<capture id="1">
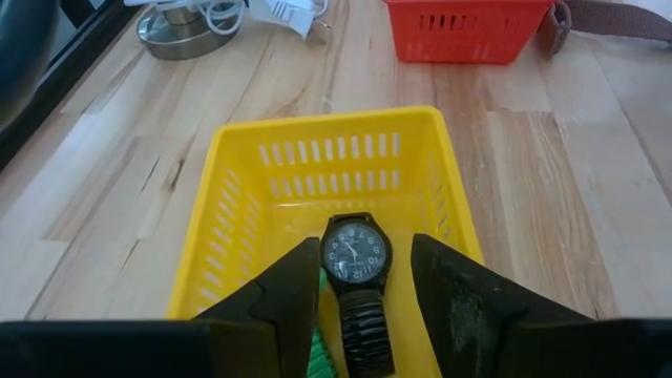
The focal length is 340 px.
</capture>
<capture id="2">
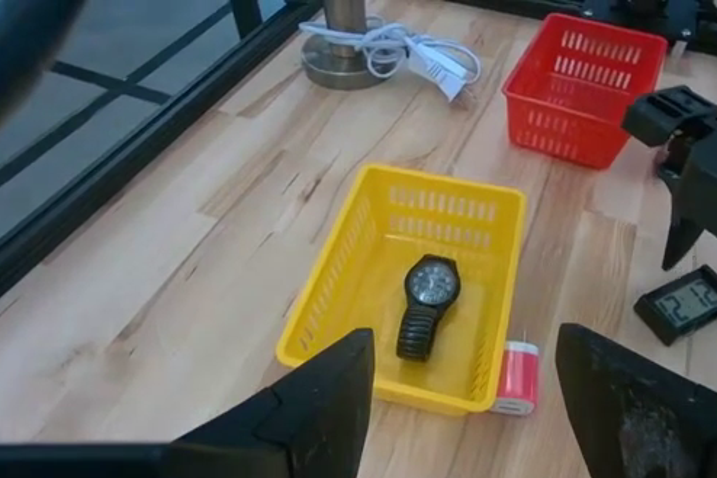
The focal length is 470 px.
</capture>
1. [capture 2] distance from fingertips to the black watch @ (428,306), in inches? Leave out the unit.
7.4
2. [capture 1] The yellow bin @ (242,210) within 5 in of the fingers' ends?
Yes
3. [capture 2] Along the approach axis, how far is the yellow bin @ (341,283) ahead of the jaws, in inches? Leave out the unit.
7.1
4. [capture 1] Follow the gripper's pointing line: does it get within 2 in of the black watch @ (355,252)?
Yes
